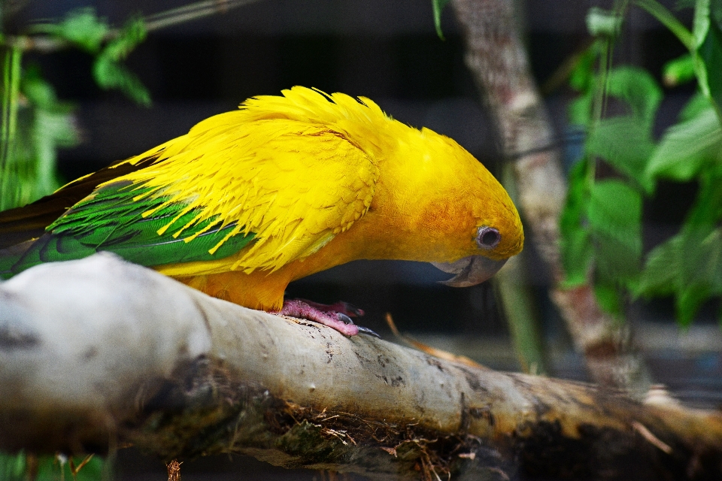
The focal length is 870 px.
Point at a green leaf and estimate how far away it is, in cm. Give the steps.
Pixel: (576, 229)
Opposite edges: (573, 286), (579, 161)
Apparent size = sqrt((579 - 573)^2 + (286 - 161)^2) = 125 px
Actual size: about 6.0 cm
Distance = focal length * actual size / apparent size = 870 * 6.0 / 125 = 41.8 cm
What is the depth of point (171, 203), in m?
0.300
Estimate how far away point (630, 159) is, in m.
0.409
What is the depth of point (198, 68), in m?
0.450
